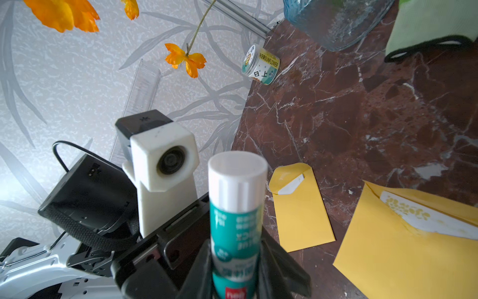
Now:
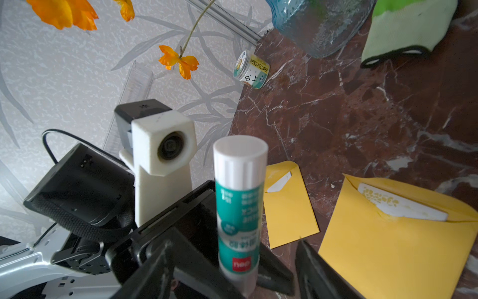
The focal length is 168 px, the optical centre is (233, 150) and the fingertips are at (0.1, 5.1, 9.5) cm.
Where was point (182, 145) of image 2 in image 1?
[183, 158]
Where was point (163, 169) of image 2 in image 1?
[164, 184]
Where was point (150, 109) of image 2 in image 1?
[151, 122]
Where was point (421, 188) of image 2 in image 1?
[457, 203]
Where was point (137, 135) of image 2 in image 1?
[136, 151]
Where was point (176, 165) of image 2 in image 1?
[178, 179]
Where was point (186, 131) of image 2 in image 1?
[186, 145]
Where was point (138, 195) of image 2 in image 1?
[141, 209]
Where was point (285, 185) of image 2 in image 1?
[297, 188]
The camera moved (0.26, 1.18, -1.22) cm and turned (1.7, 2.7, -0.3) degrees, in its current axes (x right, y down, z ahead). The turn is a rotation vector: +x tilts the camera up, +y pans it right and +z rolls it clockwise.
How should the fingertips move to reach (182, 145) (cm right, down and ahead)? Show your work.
Match in image 1: (183, 158)
Lens distortion: small
With the camera's turn undone = (183, 158) rotated by (-1.7, -2.7, 0.3) degrees = (174, 163)
Parallax in y = 163 - 145 = 18 px
Pixels from centre = 163 - 150 = 13 px
Depth = (focal length * move down - pixels from centre * move ahead) / parallax = (168 * 1.18 - 13 * (-1.22)) / 18 = (198.24 - (-15.86)) / 18 = 214.1 / 18 = 11.9 cm
Right of the camera = (x - centre x) * depth / focal length = (182 - 233) * 11.9 / 168 = -3.6 cm
Down from the camera = (y - centre y) * depth / focal length = (145 - 150) * 11.9 / 168 = -0.4 cm
From the fingertips = (right, down, depth) - fingertips = (-3.6, -0.4, 11.9) - (0.1, 5.1, 9.5) = (-3.7, -5.5, 2.4) cm
If I closed now, would that point be between the fingertips? no
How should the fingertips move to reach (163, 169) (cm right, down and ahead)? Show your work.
Match in image 1: (164, 184)
Lens distortion: small
With the camera's turn undone = (164, 184) rotated by (-1.7, -2.7, 0.3) degrees = (154, 190)
Parallax in y = 190 - 169 = 21 px
Pixels from centre = 190 - 150 = 40 px
Depth = (focal length * move down - pixels from centre * move ahead) / parallax = (168 * 1.18 - 40 * (-1.22)) / 21 = (198.24 - (-48.8)) / 21 = 247.04 / 21 = 11.8 cm
Right of the camera = (x - centre x) * depth / focal length = (163 - 233) * 11.8 / 168 = -4.9 cm
Down from the camera = (y - centre y) * depth / focal length = (169 - 150) * 11.8 / 168 = 1.3 cm
From the fingertips = (right, down, depth) - fingertips = (-4.9, 1.3, 11.8) - (0.1, 5.1, 9.5) = (-5.0, -3.8, 2.3) cm
If I closed now, would that point be between the fingertips? no
